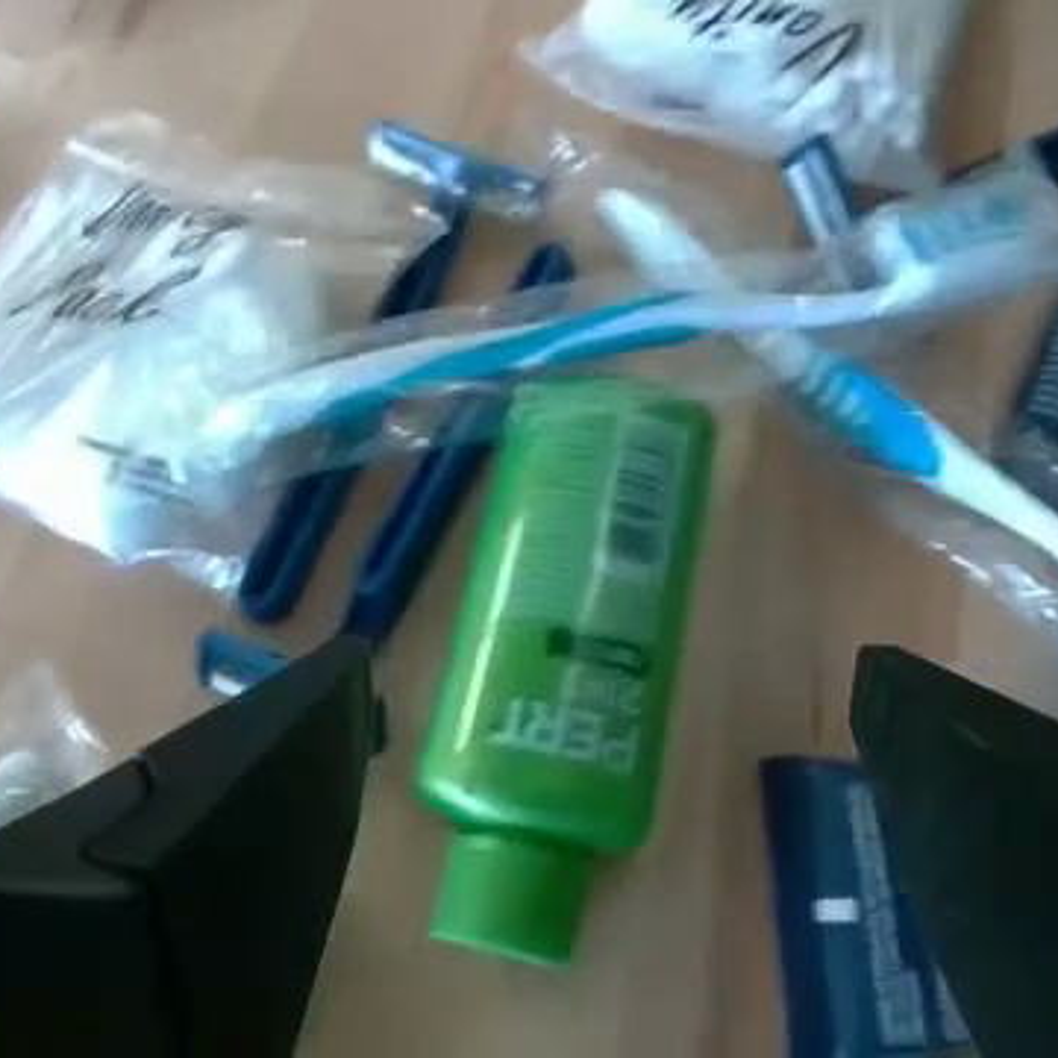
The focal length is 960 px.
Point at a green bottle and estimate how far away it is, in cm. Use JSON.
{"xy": [568, 662], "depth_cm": 14.8}
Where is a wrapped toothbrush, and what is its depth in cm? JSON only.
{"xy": [874, 412], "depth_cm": 18.2}
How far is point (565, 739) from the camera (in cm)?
14.5
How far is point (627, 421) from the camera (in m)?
0.16
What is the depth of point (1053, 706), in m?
0.16
